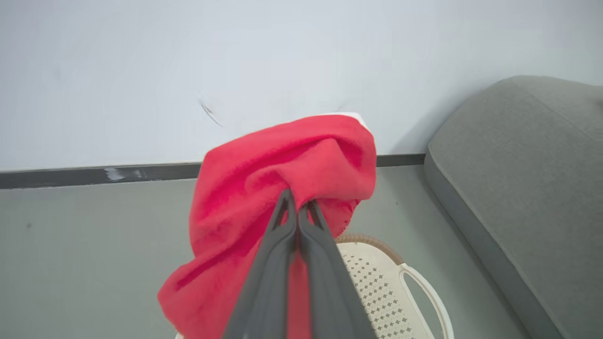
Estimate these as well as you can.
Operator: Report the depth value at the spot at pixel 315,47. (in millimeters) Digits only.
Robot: 363
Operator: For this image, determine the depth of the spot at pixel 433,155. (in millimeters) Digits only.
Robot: 559
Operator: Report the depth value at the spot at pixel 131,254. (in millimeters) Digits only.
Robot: 390
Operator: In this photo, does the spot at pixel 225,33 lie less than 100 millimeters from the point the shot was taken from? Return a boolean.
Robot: false
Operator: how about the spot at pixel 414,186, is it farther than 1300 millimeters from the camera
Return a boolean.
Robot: false
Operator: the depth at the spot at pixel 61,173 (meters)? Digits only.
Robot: 0.421
